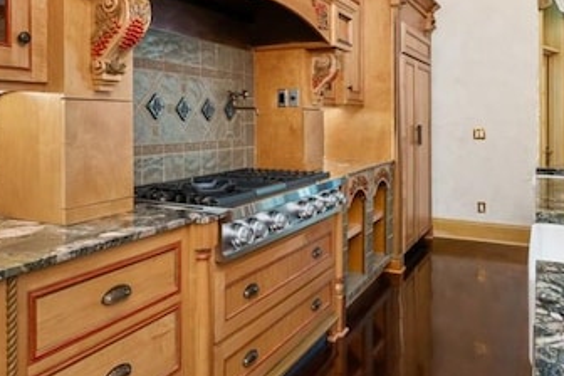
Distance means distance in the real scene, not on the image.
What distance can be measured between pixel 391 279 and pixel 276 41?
2.09 meters

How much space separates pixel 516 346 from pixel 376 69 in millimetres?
2390

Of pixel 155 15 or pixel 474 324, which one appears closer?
pixel 155 15

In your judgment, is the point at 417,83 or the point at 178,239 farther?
the point at 417,83

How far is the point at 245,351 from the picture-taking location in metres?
2.18

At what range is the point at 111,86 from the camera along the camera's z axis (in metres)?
1.86

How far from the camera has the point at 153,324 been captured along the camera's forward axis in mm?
1702

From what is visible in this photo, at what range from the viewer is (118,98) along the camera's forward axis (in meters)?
1.91

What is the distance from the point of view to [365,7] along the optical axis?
444 centimetres

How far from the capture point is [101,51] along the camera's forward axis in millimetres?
1782

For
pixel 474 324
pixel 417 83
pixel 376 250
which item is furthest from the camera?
pixel 417 83

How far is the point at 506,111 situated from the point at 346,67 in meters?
2.13

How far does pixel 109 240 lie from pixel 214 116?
63.2 inches

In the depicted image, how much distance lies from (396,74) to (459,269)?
168 centimetres

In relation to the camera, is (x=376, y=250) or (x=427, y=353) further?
(x=376, y=250)

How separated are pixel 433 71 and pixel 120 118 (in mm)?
4533

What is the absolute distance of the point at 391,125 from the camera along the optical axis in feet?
14.6

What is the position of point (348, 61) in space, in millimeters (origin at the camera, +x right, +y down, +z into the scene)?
(517, -994, 4305)

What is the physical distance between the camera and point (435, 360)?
9.44 ft

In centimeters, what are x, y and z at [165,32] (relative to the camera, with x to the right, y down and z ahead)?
(-56, -74, 261)

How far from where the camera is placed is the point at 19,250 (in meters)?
1.40

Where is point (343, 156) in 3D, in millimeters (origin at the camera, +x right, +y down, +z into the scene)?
(515, -264, 4648)

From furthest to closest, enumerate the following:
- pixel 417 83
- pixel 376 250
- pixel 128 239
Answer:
pixel 417 83 → pixel 376 250 → pixel 128 239
